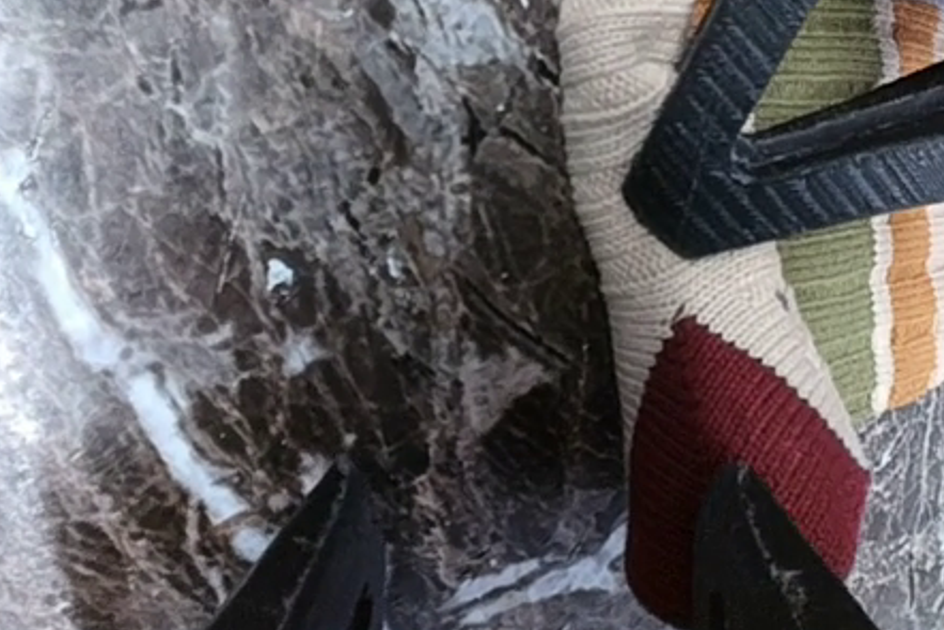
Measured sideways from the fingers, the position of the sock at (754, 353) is 1 inch right.
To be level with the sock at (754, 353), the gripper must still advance 1 inch.
